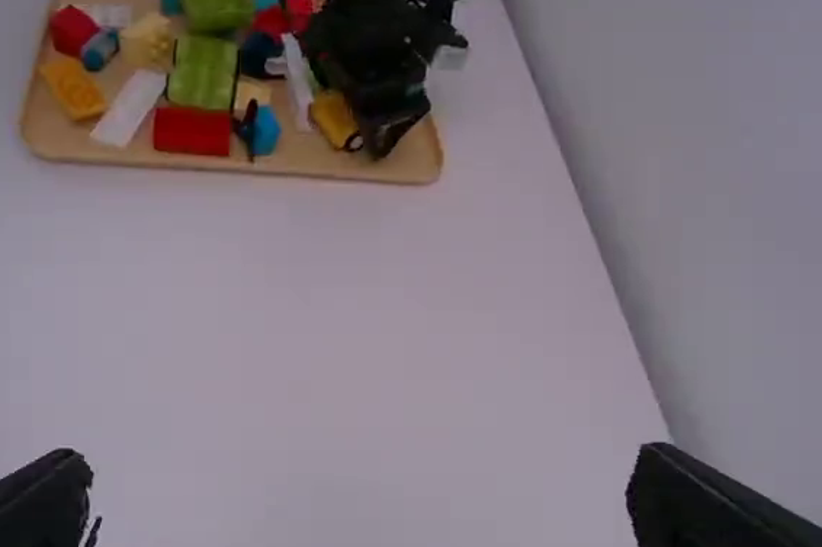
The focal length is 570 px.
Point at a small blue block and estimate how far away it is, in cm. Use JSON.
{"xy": [265, 125], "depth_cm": 49.6}
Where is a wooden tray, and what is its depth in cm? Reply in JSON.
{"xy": [58, 140], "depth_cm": 47.2}
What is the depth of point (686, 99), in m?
0.497
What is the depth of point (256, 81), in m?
0.566
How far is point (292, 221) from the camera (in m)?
0.492
